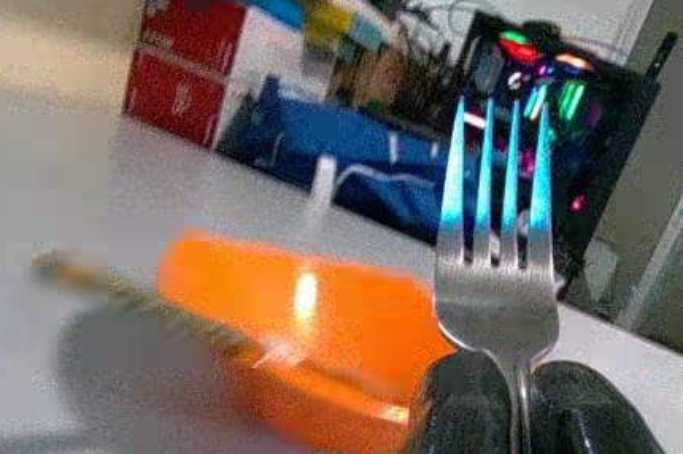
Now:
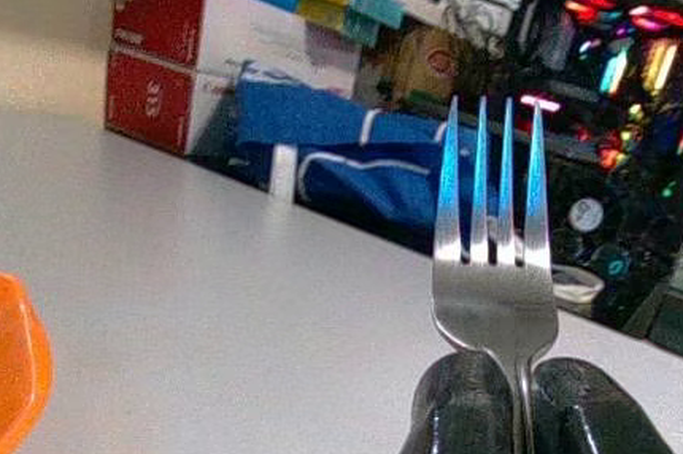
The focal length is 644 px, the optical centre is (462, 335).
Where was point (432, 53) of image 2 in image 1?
[387, 68]
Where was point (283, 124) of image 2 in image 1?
[320, 137]
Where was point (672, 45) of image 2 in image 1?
[581, 85]
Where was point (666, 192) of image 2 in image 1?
[575, 205]
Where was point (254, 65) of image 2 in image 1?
[284, 82]
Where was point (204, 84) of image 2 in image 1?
[232, 92]
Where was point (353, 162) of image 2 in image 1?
[381, 175]
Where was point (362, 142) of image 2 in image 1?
[392, 161]
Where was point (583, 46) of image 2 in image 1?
[512, 78]
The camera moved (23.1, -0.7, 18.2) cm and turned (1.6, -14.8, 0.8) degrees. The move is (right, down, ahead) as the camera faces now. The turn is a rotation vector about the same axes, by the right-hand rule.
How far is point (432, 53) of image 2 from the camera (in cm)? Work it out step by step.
In image 1: (387, 68)
Lens distortion: small
Without the rotation = (387, 68) rotated by (-1.6, 14.8, -0.8) degrees = (551, 88)
Disparity in x = 551 - 432 = 119 px
Pixels from centre = 551 - 462 = 89 px
Depth = (focal length * move right - pixels from centre * move ahead) / disparity = (644 * 23.1 - 89 * 18.2) / 119 = (14876.4 - 1619.8) / 119 = 13256.6 / 119 = 111.4 cm
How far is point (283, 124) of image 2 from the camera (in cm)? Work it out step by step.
In image 1: (320, 137)
Lens distortion: small
Without the rotation = (320, 137) rotated by (-1.6, 14.8, -0.8) degrees = (487, 162)
Disparity in x = 487 - 283 = 204 px
Pixels from centre = 487 - 462 = 25 px
Depth = (focal length * move right - pixels from centre * move ahead) / disparity = (644 * 23.1 - 25 * 18.2) / 204 = (14876.4 - 455) / 204 = 14421.4 / 204 = 70.7 cm
